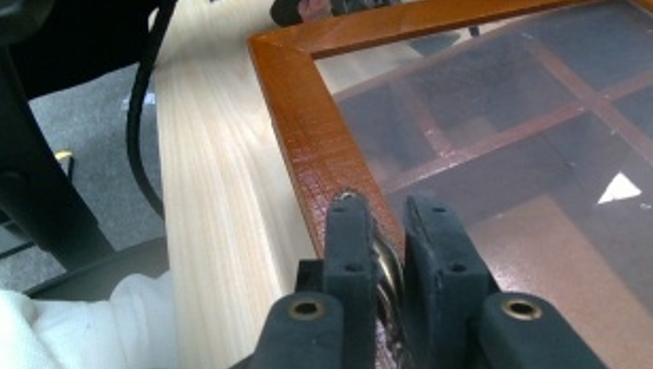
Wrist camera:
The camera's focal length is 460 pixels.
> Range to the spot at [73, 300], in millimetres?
452 mm
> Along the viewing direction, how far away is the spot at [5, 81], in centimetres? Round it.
36 cm
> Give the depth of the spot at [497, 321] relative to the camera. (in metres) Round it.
0.07 m
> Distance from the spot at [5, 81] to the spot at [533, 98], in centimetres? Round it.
37 cm
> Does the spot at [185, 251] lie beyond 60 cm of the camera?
nope
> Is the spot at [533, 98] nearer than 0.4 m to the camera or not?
yep
